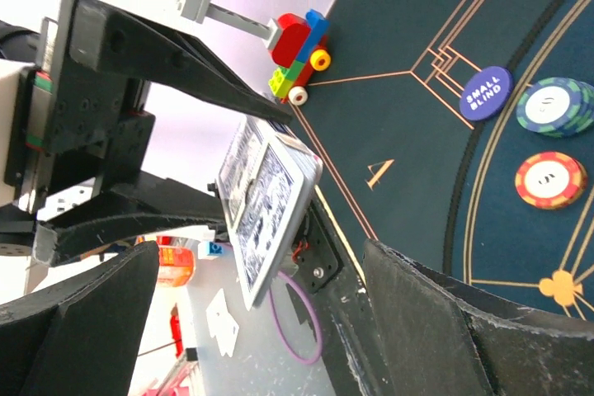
How far must I push the gripper forward so the fingertips line up with the purple round marker at pixel (489, 86) (millimeters)?
202 millimeters.

In the left-right direction, how far is the purple round marker at pixel (489, 86) from the fingers (millimeters)?
200 millimeters right.

